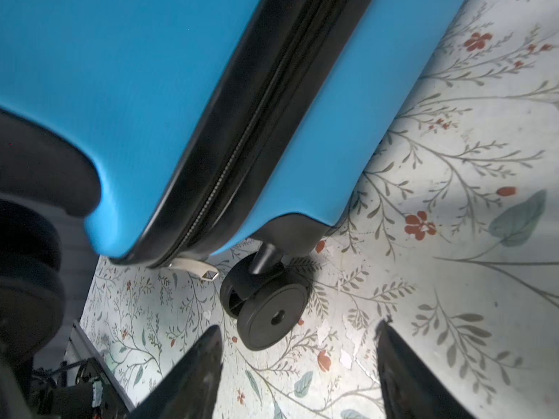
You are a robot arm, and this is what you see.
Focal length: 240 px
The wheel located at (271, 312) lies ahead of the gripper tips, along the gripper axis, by 5.6cm.
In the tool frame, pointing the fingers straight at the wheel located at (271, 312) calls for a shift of 1.9cm left and 5.2cm down.
